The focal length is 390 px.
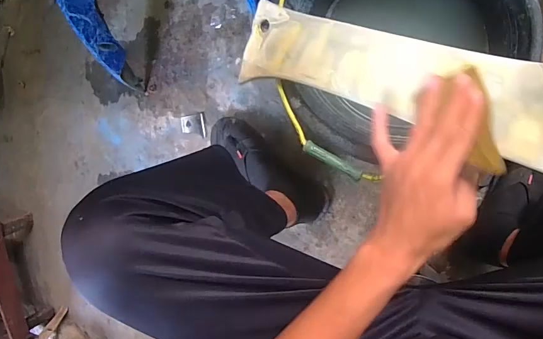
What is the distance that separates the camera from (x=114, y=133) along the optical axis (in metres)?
0.877

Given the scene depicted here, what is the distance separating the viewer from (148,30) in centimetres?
81.5

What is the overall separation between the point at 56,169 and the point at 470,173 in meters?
1.005

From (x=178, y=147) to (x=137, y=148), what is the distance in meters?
0.117

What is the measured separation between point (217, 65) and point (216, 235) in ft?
1.593

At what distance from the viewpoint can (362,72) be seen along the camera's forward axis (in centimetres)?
37.0

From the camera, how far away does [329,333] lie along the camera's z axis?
32.4 cm

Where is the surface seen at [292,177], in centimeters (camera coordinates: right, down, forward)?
(4.0, 1.4, 73.4)

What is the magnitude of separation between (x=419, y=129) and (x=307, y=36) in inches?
6.43

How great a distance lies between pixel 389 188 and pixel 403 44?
14.1 cm

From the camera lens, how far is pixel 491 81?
0.952 feet

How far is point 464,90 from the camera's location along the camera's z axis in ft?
0.978

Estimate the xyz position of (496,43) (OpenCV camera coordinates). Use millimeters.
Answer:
(317, -181, 466)

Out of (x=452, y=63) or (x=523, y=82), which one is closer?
(x=523, y=82)

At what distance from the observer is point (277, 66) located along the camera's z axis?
0.434 metres

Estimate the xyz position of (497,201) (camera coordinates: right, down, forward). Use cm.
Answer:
(39.1, 6.5, 59.8)

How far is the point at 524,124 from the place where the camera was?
0.272 meters

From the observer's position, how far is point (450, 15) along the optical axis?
0.509 metres

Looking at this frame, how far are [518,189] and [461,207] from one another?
0.377 m
